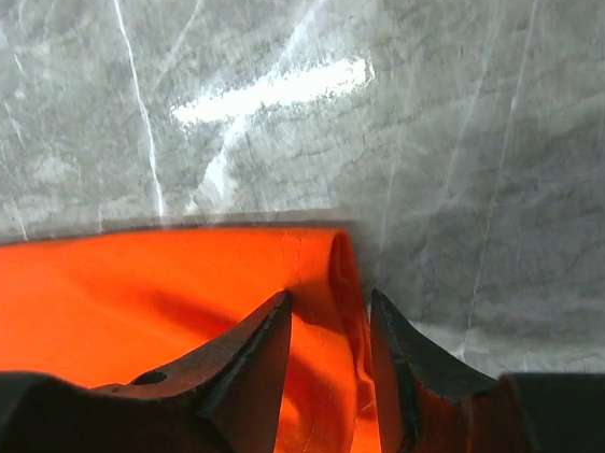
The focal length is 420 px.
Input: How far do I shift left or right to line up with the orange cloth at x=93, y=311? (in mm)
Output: 103 mm left
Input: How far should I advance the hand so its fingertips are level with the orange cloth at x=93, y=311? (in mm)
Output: 13 mm
